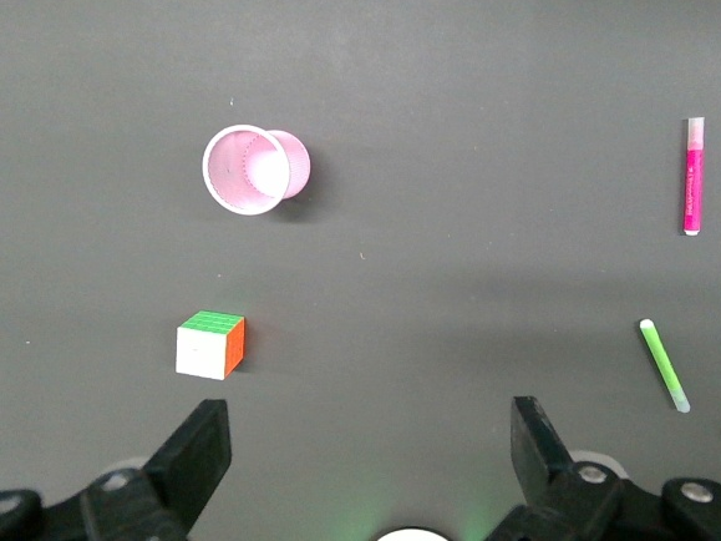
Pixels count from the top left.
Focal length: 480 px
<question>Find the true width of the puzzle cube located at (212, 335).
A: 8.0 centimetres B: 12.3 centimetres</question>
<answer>A</answer>
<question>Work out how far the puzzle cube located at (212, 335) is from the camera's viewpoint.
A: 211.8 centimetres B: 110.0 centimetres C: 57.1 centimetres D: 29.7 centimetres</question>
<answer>C</answer>
